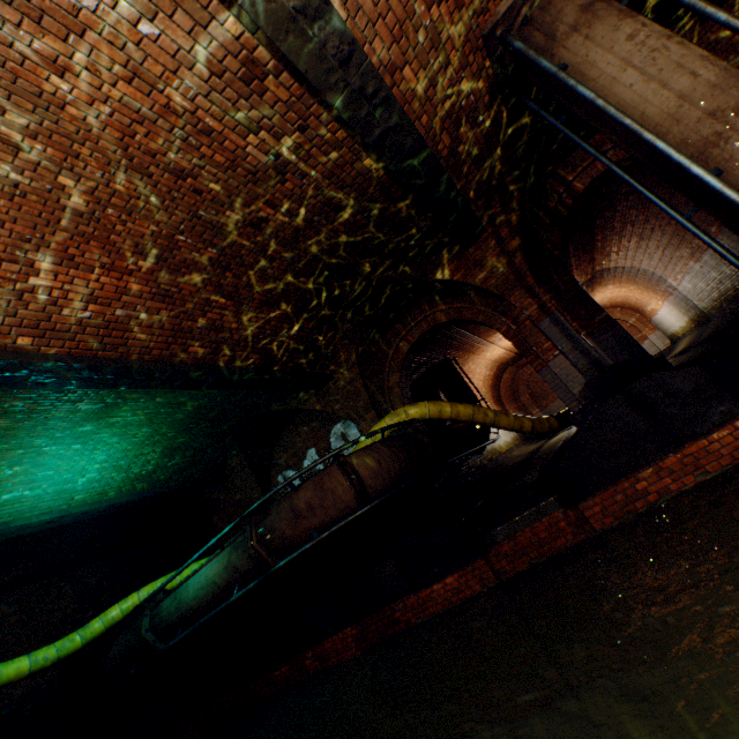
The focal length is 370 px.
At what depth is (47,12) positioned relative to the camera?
8.81 feet

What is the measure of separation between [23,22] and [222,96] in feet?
4.69

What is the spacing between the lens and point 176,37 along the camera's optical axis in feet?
10.1

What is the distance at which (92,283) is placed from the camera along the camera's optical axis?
4.54 meters

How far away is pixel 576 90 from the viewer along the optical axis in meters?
4.18

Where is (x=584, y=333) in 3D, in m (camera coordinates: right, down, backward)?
(4.47, -0.75, -7.66)

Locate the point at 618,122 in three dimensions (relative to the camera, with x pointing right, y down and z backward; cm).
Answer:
(268, -265, -397)

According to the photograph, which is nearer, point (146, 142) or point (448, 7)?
point (146, 142)

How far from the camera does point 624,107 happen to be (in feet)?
13.5

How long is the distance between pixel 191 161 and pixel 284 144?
1060mm

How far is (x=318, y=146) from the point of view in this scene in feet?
14.8

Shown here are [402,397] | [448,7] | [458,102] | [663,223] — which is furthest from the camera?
[663,223]

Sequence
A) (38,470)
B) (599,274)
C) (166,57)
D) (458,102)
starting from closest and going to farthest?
(166,57)
(458,102)
(38,470)
(599,274)

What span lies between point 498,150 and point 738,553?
22.7 feet

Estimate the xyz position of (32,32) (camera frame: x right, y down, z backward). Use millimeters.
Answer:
(-2505, -2505, -2750)

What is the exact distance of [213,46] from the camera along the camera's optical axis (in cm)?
323

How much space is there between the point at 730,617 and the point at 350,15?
827 centimetres

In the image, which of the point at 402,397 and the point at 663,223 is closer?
the point at 402,397

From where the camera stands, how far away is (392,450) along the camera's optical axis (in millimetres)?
6867

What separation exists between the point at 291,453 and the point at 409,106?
9809mm

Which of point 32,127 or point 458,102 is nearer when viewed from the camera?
point 32,127

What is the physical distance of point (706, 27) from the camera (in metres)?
6.17

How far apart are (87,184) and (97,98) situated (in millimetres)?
863
